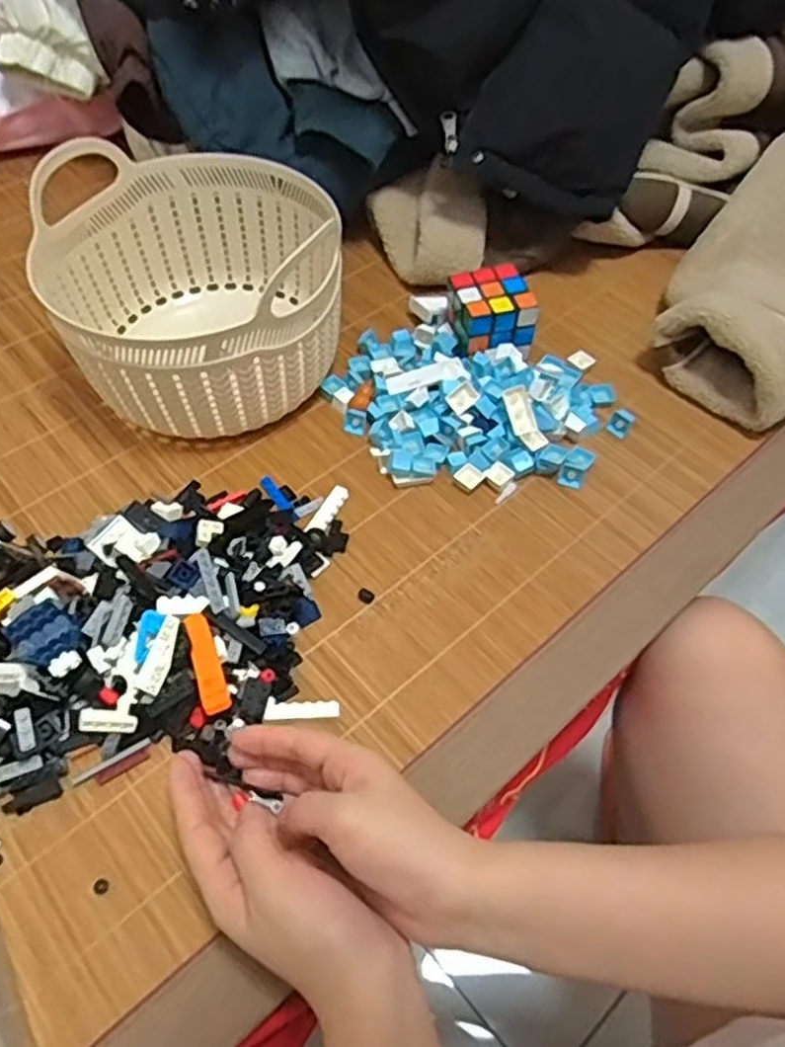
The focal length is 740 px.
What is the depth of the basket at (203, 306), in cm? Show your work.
Edges: (26, 279), (343, 279)
True size: about 25.1 cm
Apparent size = 343 - 26 = 317 px
Depth = focal length * true size / apparent size = 740 * 25.1 / 317 = 58.6 cm
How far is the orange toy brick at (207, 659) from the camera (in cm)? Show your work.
Edges: (193, 613), (219, 715)
True size: about 6.5 cm
Apparent size = sqrt((219 - 193)^2 + (715 - 613)^2) = 105 px
Depth = focal length * true size / apparent size = 740 * 6.5 / 105 = 45.8 cm
